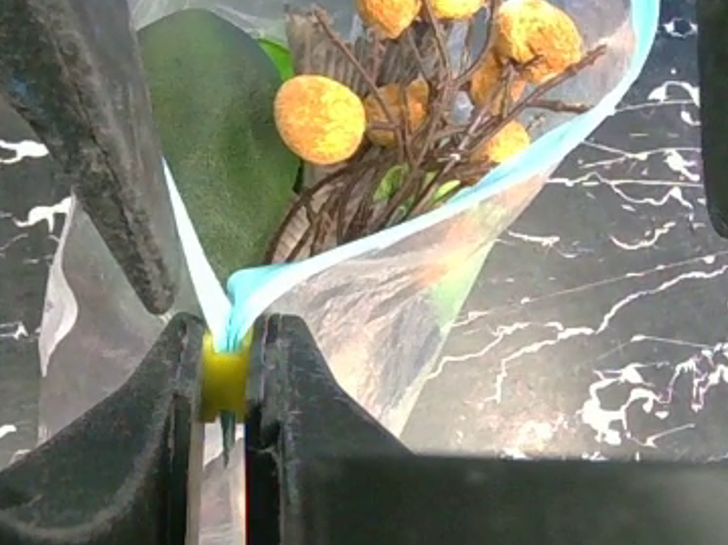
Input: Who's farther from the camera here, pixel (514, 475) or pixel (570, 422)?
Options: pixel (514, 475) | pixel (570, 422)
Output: pixel (570, 422)
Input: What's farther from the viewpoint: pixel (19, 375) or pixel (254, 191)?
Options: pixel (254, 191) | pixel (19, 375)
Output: pixel (19, 375)
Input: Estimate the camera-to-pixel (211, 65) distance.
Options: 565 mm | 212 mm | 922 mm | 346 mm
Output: 212 mm
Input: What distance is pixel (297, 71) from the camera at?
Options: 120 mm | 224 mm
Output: 224 mm
